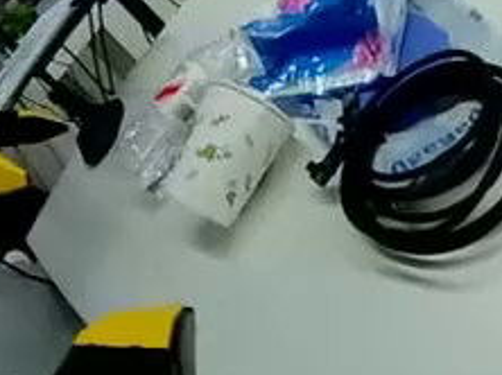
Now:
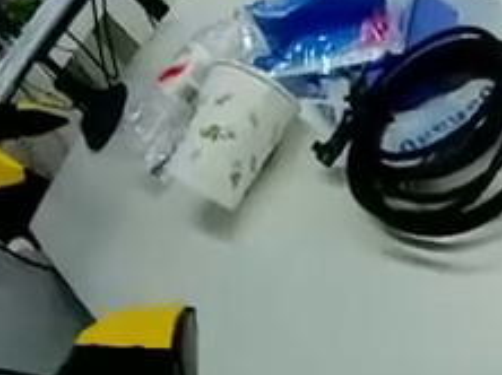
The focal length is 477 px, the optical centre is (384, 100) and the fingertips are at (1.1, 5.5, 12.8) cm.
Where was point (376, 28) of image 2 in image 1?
[369, 50]
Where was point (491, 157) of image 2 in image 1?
[480, 177]
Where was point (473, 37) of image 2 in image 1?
[462, 60]
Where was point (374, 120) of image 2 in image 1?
[366, 142]
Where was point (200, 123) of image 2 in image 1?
[196, 142]
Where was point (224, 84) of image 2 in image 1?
[220, 105]
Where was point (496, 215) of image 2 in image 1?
[485, 234]
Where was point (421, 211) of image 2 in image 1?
[412, 230]
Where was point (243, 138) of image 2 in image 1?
[238, 158]
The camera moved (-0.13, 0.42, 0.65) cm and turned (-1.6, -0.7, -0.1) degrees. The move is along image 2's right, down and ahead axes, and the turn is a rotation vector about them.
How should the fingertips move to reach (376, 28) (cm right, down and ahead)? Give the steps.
In image 1: (369, 50)
Lens distortion: small
Without the rotation = (369, 50) rotated by (1.6, 0.7, 0.1) degrees = (375, 36)
Disparity in y = 36 - 28 = 8 px, too small to triangulate
Depth by eye: about 30.9 cm
Right of the camera = (x - centre x) * depth / focal length = (376 - 384) * 30.9 / 477 = -0.5 cm
Down from the camera = (y - centre y) * depth / focal length = (28 - 100) * 30.9 / 477 = -4.7 cm
Offset = (right, down, depth) - fingertips = (-0.5, -4.7, 30.9) - (1.1, 5.5, 12.8) = (-1.6, -10.2, 18.1) cm
Between the fingers? no
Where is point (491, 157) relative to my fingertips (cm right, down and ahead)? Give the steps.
In image 1: (480, 177)
Lens distortion: small
Without the rotation = (480, 177) rotated by (1.6, 0.7, 0.1) degrees = (486, 164)
Disparity in y = 164 - 157 = 7 px, too small to triangulate
Depth by eye: about 20.9 cm
Right of the camera = (x - centre x) * depth / focal length = (491 - 384) * 20.9 / 477 = 4.7 cm
Down from the camera = (y - centre y) * depth / focal length = (157 - 100) * 20.9 / 477 = 2.5 cm
Offset = (right, down, depth) - fingertips = (4.7, 2.5, 20.9) - (1.1, 5.5, 12.8) = (3.6, -3.0, 8.1) cm
Between the fingers? no
